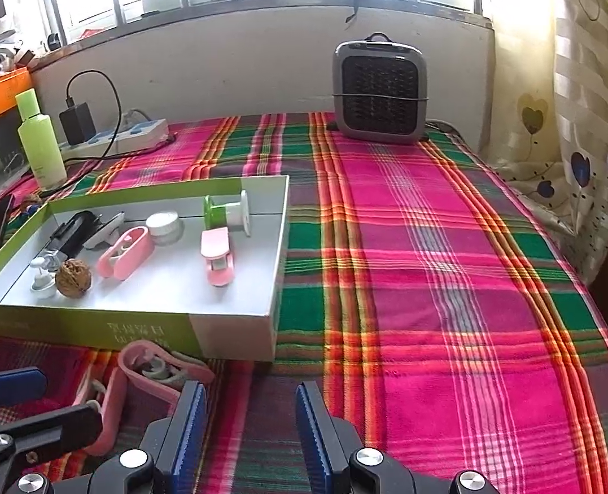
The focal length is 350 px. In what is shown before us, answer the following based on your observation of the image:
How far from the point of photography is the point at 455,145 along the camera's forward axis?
1.463 feet

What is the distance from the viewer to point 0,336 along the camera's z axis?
17.9 cm

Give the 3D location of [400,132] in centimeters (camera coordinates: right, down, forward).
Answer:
(12.5, -14.6, 41.5)

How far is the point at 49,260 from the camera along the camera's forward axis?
0.755 ft

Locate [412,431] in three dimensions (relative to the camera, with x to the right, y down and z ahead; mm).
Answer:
(53, 81, 138)

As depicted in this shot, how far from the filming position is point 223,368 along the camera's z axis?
0.167 metres

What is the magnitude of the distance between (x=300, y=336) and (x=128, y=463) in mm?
128

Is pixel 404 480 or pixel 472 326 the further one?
pixel 472 326

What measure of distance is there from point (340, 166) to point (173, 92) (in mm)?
429

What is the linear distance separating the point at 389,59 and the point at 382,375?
359mm

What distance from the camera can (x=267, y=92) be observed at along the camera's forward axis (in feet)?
2.007

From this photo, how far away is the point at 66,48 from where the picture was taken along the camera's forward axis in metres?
0.518

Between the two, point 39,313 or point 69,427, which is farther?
point 39,313

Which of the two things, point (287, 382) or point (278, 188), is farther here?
point (278, 188)

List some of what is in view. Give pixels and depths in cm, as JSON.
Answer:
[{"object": "shallow green box", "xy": [147, 323], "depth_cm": 15.5}, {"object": "green bottle", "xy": [40, 144], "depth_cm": 35.8}, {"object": "grey heater", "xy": [380, 89], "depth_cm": 38.9}]

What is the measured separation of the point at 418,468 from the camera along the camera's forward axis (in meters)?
0.123

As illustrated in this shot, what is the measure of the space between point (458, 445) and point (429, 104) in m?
0.636

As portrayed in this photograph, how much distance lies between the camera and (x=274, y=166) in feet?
1.169
